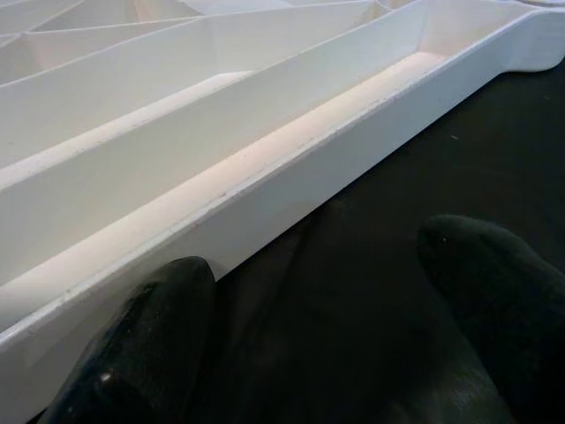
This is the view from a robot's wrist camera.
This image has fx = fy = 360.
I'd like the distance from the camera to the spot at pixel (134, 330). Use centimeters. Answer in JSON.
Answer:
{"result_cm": 6.5}
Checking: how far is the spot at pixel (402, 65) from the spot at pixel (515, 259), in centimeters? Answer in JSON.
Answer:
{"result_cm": 19.1}
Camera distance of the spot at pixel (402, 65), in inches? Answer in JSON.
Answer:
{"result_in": 9.0}
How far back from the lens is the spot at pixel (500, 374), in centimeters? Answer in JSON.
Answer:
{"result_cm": 6.9}
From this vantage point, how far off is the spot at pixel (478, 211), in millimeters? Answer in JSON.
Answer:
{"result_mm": 140}
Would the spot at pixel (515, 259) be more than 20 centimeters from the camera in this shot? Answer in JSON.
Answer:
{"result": false}
